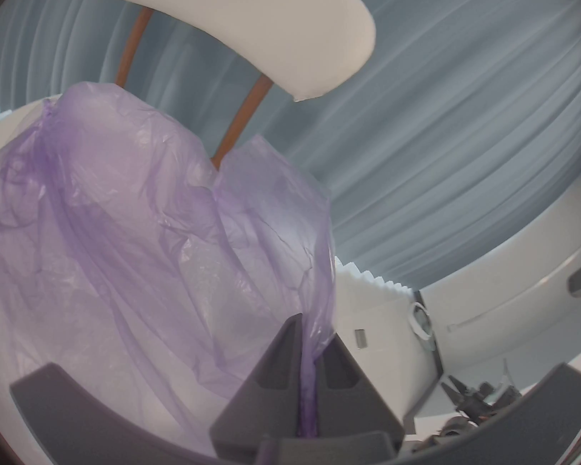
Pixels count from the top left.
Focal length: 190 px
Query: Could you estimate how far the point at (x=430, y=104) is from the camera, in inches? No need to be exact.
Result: 15
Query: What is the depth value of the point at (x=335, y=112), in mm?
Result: 415
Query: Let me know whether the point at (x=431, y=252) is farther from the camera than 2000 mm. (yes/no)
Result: no
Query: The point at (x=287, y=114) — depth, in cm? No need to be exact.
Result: 48
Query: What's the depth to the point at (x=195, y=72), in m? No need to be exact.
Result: 0.33
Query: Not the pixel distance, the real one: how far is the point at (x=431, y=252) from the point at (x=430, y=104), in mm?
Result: 1155
